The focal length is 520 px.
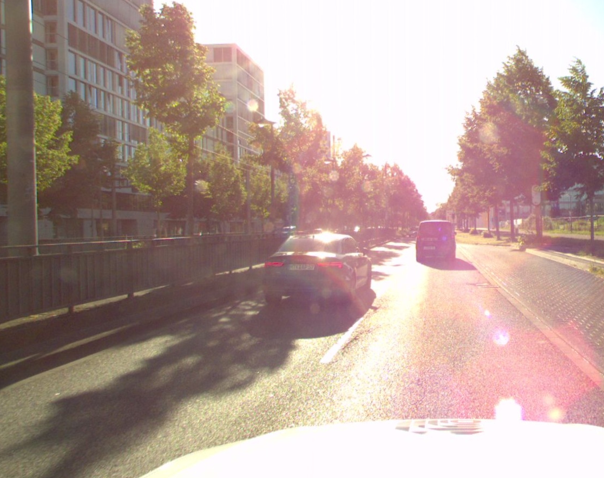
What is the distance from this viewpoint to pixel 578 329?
22.0ft

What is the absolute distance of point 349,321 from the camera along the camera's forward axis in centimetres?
855

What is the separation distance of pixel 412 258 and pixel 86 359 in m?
18.4

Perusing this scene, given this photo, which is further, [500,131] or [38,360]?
[500,131]

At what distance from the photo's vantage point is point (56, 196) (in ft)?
155

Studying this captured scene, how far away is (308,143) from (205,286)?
11.3 meters

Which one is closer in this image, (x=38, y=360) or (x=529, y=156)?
(x=38, y=360)

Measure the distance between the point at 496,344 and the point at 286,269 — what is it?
4.37 m

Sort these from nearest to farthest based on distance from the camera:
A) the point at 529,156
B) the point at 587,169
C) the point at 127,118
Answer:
the point at 587,169, the point at 529,156, the point at 127,118

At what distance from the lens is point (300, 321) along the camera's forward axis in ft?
28.8

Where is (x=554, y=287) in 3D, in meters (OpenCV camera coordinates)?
(5.78, 1.13, 11.10)

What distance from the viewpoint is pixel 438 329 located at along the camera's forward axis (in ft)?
24.7

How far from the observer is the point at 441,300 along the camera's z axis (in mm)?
10650

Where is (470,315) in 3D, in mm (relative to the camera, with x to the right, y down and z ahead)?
(2870, 1295, 8525)

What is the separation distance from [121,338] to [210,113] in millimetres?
5424

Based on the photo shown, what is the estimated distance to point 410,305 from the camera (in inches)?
392

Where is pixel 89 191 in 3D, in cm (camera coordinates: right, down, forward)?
(-1547, -370, 4571)

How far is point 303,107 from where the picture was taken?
2198 cm

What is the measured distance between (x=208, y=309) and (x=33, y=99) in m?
4.33

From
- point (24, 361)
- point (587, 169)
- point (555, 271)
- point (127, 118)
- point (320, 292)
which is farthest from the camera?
point (127, 118)

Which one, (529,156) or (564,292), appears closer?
(564,292)

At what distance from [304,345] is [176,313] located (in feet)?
10.7

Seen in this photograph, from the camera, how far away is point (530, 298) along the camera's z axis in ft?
32.5
